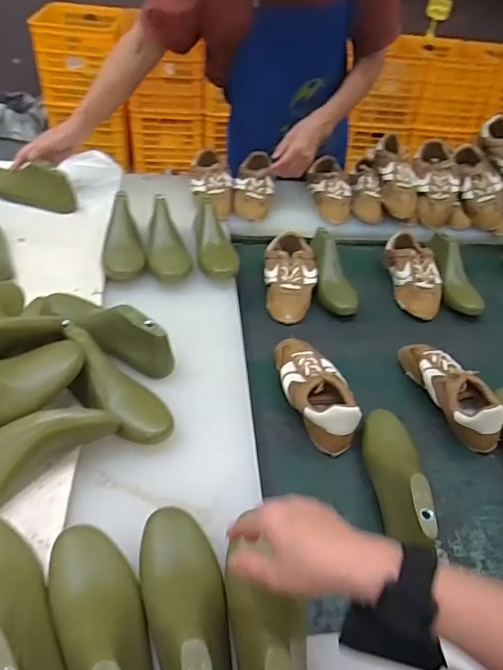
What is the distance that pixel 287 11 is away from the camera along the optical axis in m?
1.05

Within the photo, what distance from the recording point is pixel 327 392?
731mm

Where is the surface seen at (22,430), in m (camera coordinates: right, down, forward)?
(-0.263, 0.111, 0.566)

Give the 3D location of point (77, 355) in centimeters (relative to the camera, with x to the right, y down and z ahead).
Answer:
(-21.9, 2.8, 62.7)

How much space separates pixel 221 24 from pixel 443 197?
609 mm

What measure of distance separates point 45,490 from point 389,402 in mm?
520

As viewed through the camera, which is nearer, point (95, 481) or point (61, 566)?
point (61, 566)

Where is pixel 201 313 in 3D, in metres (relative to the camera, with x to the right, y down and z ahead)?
(-0.085, -0.035, 0.848)

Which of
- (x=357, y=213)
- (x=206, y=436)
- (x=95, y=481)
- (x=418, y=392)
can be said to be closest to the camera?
(x=95, y=481)

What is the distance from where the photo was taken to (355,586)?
0.31 meters

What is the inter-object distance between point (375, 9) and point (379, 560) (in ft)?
3.72

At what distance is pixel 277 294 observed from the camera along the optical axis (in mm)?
937

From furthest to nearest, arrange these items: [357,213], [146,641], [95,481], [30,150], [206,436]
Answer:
[357,213] → [30,150] → [206,436] → [95,481] → [146,641]

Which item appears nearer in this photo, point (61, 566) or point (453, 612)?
point (453, 612)

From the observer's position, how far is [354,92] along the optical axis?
113.7 centimetres

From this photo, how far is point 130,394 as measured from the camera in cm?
64.3

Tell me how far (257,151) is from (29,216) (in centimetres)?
54.1

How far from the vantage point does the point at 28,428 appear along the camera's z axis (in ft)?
1.87

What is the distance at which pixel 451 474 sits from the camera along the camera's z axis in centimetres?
68.6

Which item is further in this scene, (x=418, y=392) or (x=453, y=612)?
(x=418, y=392)

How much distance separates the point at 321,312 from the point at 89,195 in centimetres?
61.0

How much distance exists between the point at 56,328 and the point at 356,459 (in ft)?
1.46

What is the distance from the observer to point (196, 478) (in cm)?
60.2
